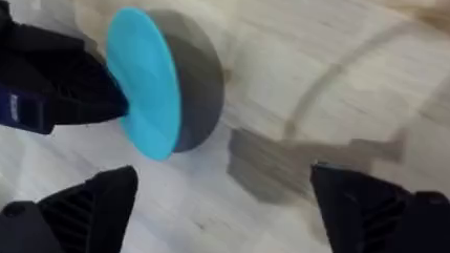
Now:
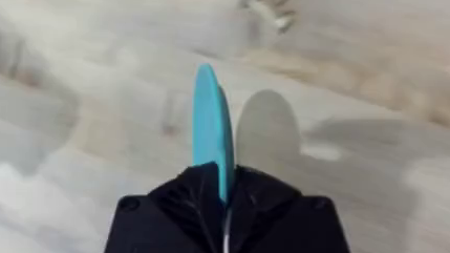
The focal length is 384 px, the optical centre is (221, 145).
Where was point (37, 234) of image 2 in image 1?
[76, 166]
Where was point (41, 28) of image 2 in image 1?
out of view
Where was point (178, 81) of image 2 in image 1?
[246, 4]
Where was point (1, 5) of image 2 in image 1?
out of view
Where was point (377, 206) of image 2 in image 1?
out of view
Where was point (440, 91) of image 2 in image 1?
out of view
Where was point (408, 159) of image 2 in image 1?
out of view
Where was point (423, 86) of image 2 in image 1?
out of view
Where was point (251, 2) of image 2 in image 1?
out of view
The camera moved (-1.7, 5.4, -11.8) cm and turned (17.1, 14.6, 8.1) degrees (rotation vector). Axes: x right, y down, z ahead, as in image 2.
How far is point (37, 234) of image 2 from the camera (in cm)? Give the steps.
In image 1: (76, 166)
Lens distortion: small
With the camera's turn undone = (76, 166) rotated by (-17.1, -14.6, -8.1) degrees = (-54, 334)
Shift in y = 334 - 234 = 100 px
Pixels from centre = 334 - 145 = 189 px
Depth = (focal length · move down - pixels from centre · move ahead) / shift = (384 · 5.4 - 189 · (-11.8)) / 100 = (2073.6 - (-2230.2)) / 100 = 4303.8 / 100 = 43.0 cm
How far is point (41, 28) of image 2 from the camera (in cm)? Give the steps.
In image 1: out of view, so can't triangulate
Depth ≈ 42.8 cm
